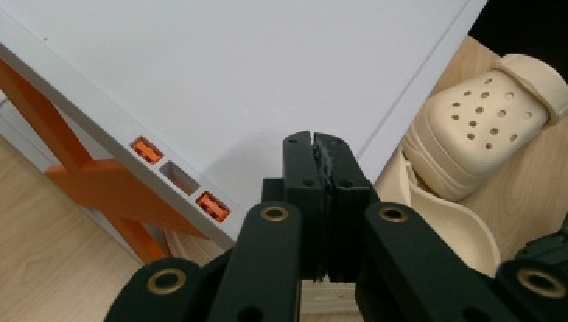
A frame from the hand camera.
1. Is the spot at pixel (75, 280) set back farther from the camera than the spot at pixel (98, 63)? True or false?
true
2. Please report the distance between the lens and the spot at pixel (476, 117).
325 mm
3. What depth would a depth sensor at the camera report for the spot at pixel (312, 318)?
255 mm
